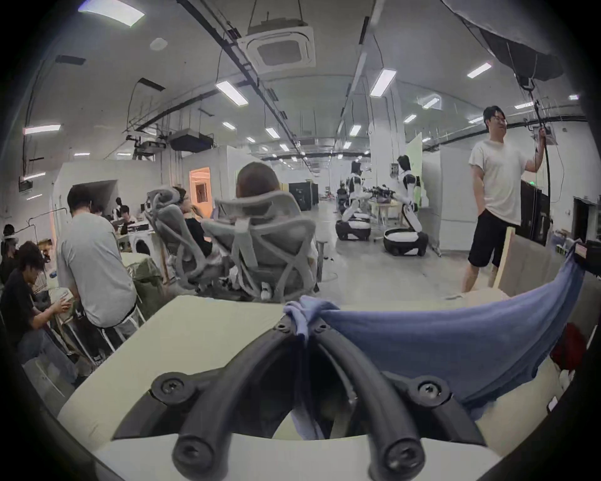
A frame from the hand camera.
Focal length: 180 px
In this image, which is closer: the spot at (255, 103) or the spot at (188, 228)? spot at (188, 228)
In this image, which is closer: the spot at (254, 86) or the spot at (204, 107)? spot at (254, 86)
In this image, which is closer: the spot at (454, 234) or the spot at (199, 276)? spot at (199, 276)
